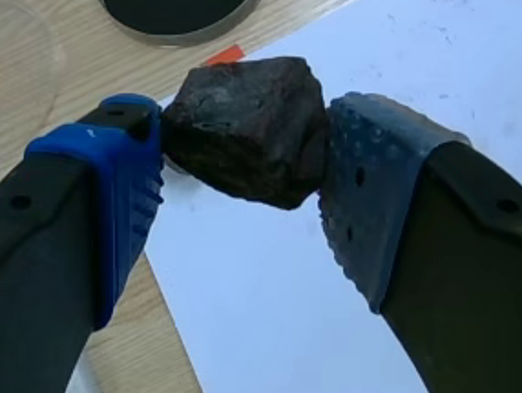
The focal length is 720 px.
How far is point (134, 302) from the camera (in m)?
0.30
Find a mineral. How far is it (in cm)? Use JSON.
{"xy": [249, 128], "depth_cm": 13.5}
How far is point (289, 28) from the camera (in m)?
0.33
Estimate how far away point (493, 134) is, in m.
0.29
